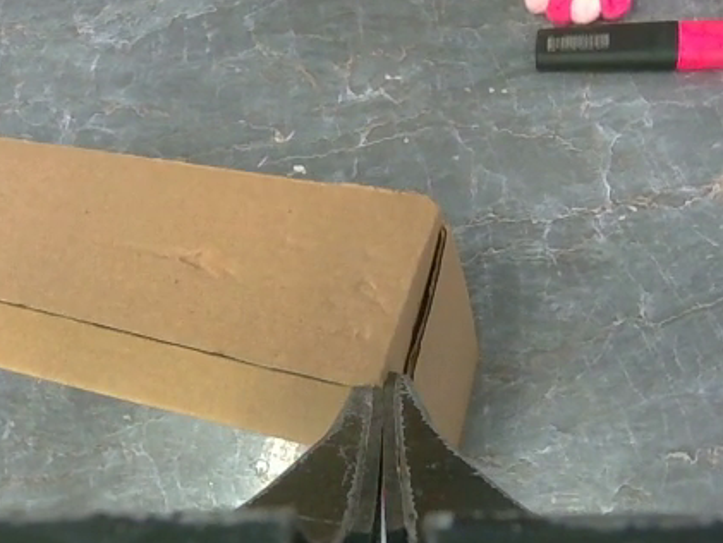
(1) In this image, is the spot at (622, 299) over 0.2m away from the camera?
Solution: Yes
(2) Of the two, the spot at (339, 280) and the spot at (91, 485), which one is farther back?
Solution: It's the spot at (91, 485).
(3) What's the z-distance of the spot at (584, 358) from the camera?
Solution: The spot at (584, 358) sits about 0.324m away.
